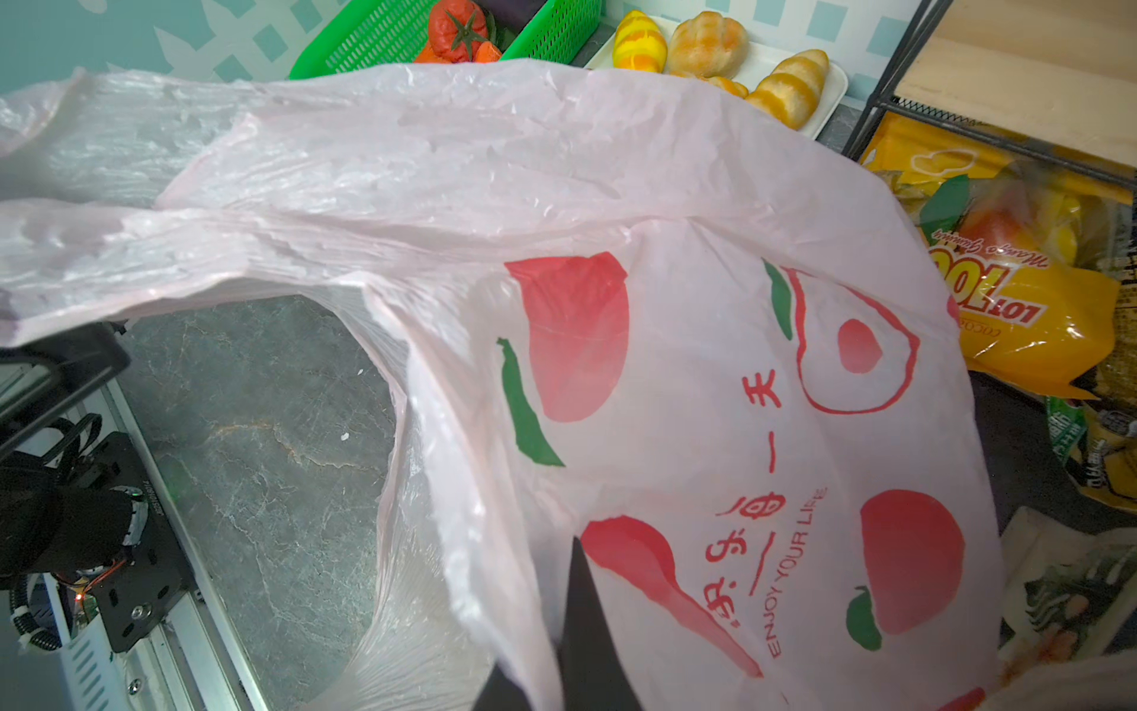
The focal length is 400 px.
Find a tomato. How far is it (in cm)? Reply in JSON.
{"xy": [456, 28], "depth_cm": 47.6}
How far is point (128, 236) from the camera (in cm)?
9.1
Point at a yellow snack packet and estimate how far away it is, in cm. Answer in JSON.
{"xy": [996, 213], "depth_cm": 23.9}
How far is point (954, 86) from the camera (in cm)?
19.1
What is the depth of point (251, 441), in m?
0.39
